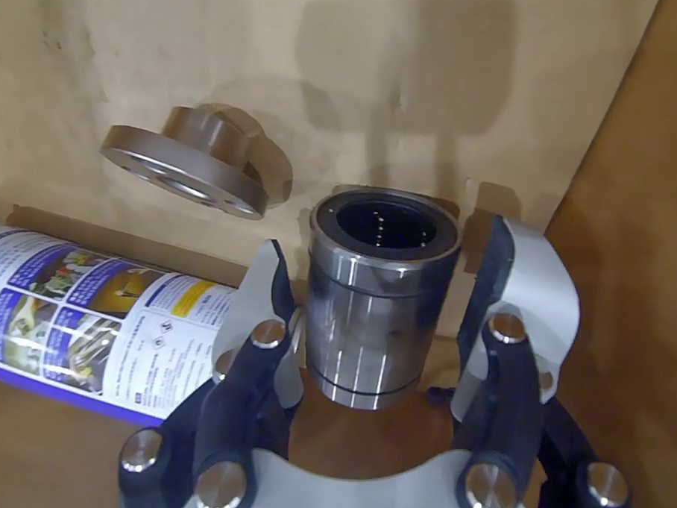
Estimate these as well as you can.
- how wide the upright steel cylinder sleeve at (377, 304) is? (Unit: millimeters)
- About 44 mm
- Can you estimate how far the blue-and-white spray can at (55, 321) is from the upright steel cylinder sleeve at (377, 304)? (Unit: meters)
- About 0.118 m
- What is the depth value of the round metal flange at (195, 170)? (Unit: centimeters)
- About 10.8 cm
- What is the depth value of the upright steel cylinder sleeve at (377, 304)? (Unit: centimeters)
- About 10.6 cm
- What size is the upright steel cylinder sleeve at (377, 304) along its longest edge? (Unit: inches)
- About 3.1 in
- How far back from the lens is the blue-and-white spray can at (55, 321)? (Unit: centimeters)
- About 12.5 cm
